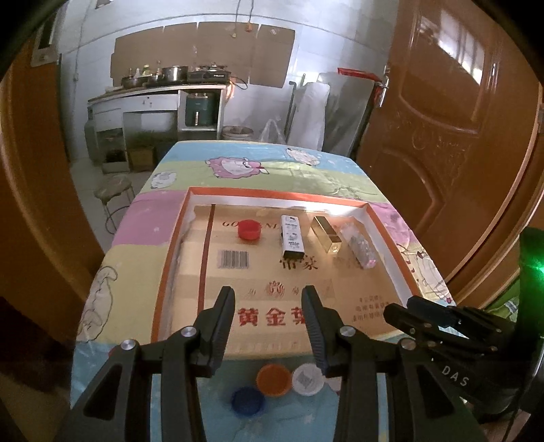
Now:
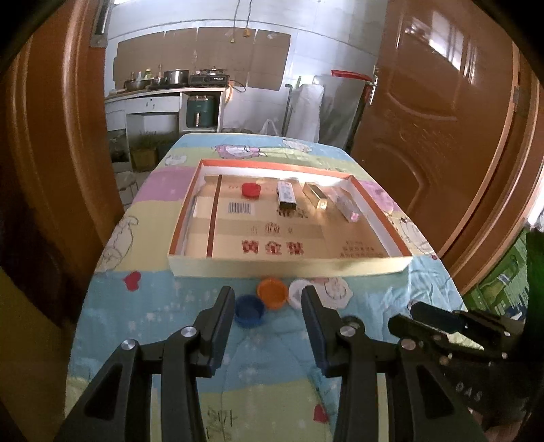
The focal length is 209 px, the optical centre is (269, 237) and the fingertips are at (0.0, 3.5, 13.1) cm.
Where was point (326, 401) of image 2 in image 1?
out of view
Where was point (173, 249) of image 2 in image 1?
[157, 320]
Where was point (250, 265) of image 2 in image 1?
[247, 342]
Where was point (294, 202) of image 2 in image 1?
[302, 250]
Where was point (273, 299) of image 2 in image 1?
[274, 388]
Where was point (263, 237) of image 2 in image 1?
[263, 303]
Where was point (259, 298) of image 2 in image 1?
[258, 389]
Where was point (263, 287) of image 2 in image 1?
[263, 374]
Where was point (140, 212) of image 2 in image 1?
[119, 261]
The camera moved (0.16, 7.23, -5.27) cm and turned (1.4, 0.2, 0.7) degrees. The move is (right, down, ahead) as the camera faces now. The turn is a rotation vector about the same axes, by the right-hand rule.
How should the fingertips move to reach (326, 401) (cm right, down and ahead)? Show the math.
Same point in image 1: out of view, so can't triangulate
Depth ≈ 13.1 cm
Right of the camera ≈ 4.8 cm
Down from the camera ≈ 13.8 cm
Offset = (right, down, depth) − fingertips = (4.8, 13.8, 13.1) − (0.0, 3.5, 13.1) = (4.8, 10.3, 0.0) cm
Between the fingers? no
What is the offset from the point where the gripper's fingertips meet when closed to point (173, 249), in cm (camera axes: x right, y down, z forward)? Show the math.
Same point in image 1: (157, 320)
Lens distortion: too large to triangulate
Depth ≈ 19.5 cm
Right of the camera ≈ -9.7 cm
Down from the camera ≈ 1.2 cm
Offset = (right, down, depth) − fingertips = (-9.7, 1.2, 19.5) − (0.0, 3.5, 13.1) = (-9.7, -2.3, 6.4) cm
Between the fingers? no
